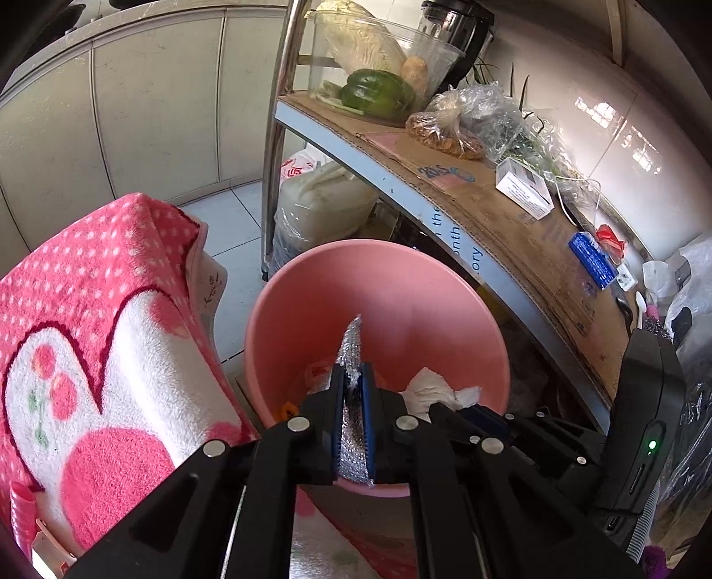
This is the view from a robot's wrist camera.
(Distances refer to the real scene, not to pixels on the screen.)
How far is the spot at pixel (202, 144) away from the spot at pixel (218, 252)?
The 3D distance between the spot at pixel (202, 144) and the spot at pixel (218, 252) comes to 38.5cm.
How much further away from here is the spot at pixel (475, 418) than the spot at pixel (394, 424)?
From the camera, the spot at pixel (475, 418) is more distant than the spot at pixel (394, 424) by 7.9cm.
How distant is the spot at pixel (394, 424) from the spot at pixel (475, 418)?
In the real scene, the spot at pixel (475, 418) and the spot at pixel (394, 424) are separated by 11.0cm, point to point.
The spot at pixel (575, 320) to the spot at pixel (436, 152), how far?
Straight-line distance, the spot at pixel (575, 320) to the spot at pixel (436, 152): 25.7cm.
